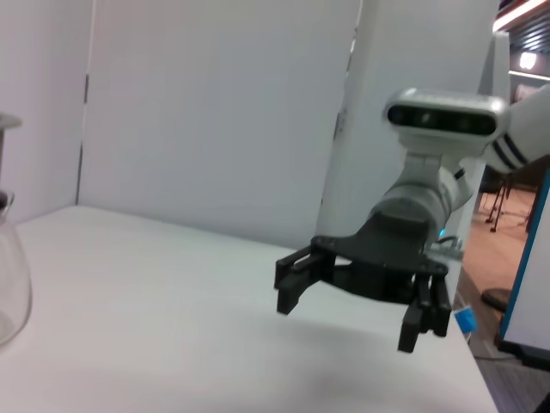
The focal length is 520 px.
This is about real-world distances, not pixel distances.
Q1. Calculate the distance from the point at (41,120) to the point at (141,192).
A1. around 18.9 centimeters

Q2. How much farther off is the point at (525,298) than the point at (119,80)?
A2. around 79.1 centimeters

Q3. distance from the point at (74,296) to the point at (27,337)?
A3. around 9.3 centimeters

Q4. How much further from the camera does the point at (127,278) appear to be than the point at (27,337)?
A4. around 15.9 centimeters

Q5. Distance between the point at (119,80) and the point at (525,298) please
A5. around 136.8 centimeters

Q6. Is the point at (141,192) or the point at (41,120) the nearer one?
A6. the point at (41,120)

